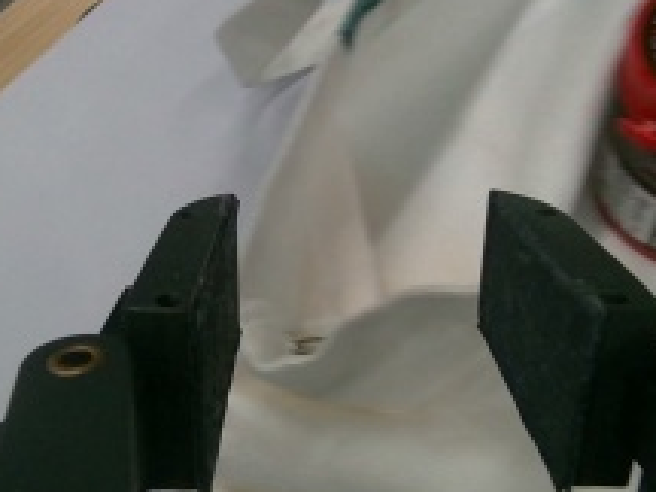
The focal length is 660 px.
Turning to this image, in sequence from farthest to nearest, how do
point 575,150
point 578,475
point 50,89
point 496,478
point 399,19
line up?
1. point 50,89
2. point 399,19
3. point 575,150
4. point 496,478
5. point 578,475

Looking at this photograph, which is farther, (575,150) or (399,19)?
(399,19)

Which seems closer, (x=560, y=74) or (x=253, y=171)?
(x=560, y=74)

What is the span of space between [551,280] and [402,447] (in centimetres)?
8.7

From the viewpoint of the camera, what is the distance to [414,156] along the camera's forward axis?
21.9 centimetres

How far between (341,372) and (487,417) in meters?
0.036

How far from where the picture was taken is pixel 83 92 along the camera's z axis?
12.81 inches

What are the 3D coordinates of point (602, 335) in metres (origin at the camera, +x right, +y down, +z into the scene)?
(0.029, 0.010, 0.073)

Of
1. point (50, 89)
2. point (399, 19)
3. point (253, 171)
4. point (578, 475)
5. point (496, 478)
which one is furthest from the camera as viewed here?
point (50, 89)

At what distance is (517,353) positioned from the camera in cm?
9.4

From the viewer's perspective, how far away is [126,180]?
0.290 meters

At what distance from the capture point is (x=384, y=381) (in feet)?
0.517

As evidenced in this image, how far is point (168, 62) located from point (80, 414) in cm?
29.1

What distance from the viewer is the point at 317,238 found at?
0.201m

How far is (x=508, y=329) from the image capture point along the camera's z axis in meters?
0.097

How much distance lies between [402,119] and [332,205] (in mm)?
40

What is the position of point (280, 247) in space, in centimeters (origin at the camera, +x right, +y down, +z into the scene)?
(-1.4, 0.0, 18.9)

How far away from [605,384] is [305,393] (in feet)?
0.314

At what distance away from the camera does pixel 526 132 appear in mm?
203

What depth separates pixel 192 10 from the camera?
33.8cm

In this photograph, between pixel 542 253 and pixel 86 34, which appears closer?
pixel 542 253

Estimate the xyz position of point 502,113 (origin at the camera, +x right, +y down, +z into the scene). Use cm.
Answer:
(5.6, -4.3, 21.3)

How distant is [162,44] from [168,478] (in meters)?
0.291
